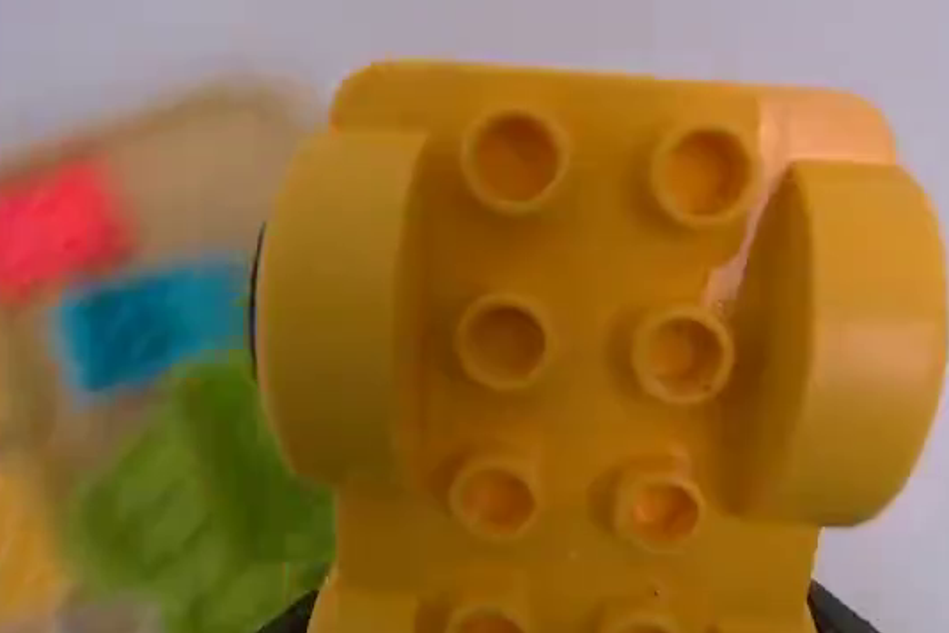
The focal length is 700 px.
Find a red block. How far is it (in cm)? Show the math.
Pixel: (54, 229)
Endpoints: (29, 181), (61, 278)
Apparent size = sqrt((61 - 29)^2 + (278 - 181)^2) = 102 px
True size ≈ 3.5 cm
Depth = focal length * true size / apparent size = 700 * 3.5 / 102 = 24.0 cm
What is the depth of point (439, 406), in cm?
6.7
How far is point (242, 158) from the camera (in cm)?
23.6
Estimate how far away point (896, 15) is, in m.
0.226
